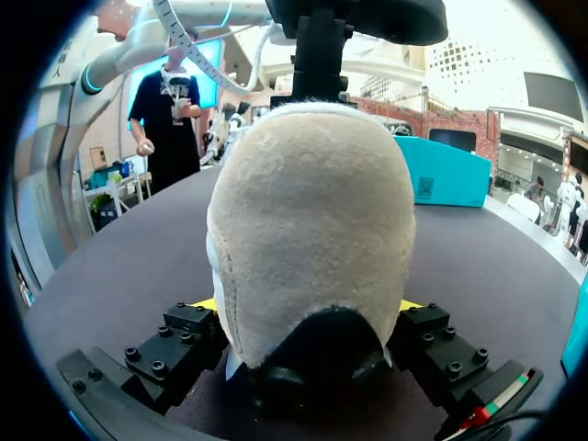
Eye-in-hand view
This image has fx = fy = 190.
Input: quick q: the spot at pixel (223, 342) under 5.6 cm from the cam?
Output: nope
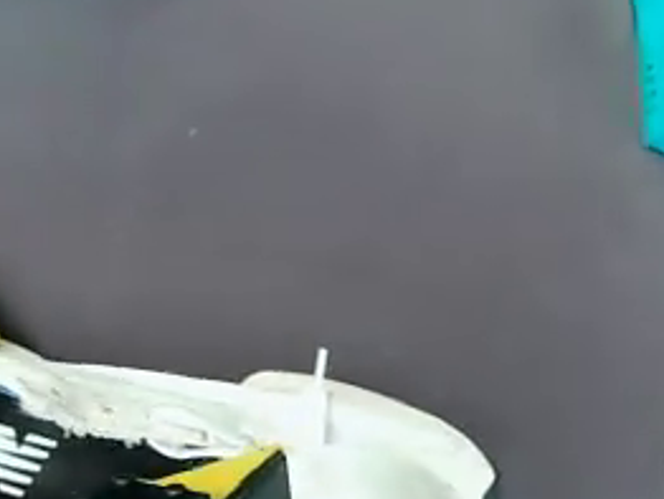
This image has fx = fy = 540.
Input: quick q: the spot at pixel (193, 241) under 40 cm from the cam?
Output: yep
